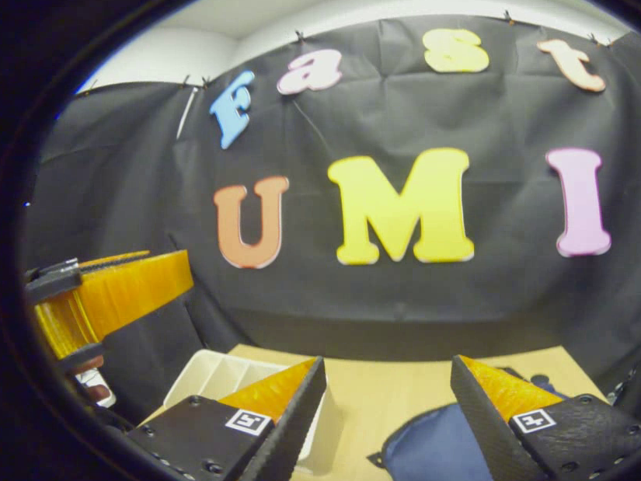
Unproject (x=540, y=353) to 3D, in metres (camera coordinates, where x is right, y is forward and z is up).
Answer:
(0.653, 0.486, -0.378)

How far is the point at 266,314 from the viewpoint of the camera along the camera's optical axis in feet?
2.731

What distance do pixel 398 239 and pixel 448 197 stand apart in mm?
174

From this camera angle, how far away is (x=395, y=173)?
61.2 cm

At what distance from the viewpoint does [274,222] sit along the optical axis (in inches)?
31.00

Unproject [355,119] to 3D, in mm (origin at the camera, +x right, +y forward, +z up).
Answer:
(76, 650, 393)

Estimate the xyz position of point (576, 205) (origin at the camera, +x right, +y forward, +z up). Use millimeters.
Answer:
(589, 375, 130)

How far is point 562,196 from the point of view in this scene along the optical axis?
15.74 inches

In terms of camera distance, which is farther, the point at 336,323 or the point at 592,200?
the point at 336,323

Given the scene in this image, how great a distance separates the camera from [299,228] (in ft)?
2.483

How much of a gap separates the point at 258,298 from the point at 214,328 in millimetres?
355

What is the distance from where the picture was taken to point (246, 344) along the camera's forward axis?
0.935 meters

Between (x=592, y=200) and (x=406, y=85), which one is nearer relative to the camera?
(x=592, y=200)

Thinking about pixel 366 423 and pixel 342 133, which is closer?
pixel 366 423

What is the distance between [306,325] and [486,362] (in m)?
0.579

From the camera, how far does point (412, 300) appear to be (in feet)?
2.034

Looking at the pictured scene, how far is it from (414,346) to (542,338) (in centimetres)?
39.6

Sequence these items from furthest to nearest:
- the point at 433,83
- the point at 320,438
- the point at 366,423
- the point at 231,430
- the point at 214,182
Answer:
the point at 214,182
the point at 433,83
the point at 366,423
the point at 320,438
the point at 231,430

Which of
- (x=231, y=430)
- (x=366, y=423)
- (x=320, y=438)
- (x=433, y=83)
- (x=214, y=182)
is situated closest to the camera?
(x=231, y=430)

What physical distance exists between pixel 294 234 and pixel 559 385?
0.905 metres

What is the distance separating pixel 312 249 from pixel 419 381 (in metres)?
0.526

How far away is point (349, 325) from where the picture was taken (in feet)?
2.331

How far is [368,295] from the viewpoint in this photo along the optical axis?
678 mm
